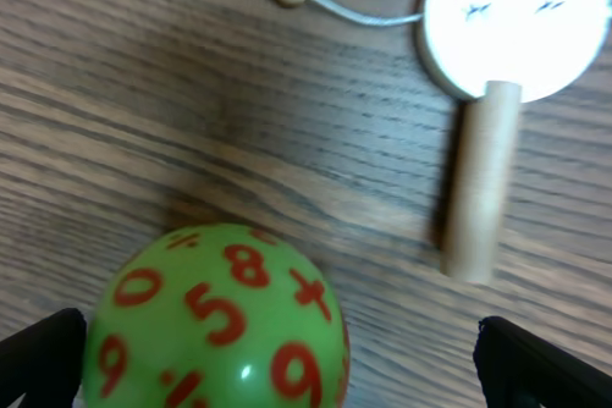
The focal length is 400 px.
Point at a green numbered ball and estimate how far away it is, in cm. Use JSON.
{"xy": [219, 334], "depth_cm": 7.4}
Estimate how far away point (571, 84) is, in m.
0.122
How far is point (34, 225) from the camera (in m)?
0.133
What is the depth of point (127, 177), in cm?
13.0
